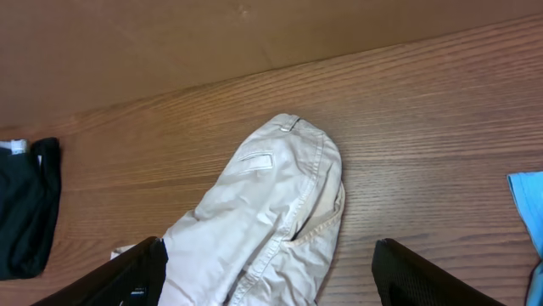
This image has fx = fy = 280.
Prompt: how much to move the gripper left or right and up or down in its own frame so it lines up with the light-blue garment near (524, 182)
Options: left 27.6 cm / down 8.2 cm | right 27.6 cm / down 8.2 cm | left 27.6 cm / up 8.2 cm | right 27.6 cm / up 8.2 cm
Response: right 27.6 cm / down 8.2 cm

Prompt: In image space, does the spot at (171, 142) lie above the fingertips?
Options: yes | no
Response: yes

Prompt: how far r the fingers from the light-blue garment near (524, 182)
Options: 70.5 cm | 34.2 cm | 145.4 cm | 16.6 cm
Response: 34.2 cm

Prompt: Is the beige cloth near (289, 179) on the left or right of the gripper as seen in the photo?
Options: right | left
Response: right

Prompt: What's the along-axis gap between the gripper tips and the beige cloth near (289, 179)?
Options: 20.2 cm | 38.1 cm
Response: 20.2 cm

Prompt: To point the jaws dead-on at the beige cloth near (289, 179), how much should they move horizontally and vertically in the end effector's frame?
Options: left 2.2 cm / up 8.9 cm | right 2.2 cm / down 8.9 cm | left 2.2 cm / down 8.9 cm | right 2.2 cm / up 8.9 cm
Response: right 2.2 cm / down 8.9 cm

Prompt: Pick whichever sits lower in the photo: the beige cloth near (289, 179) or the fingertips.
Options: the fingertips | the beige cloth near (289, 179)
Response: the fingertips

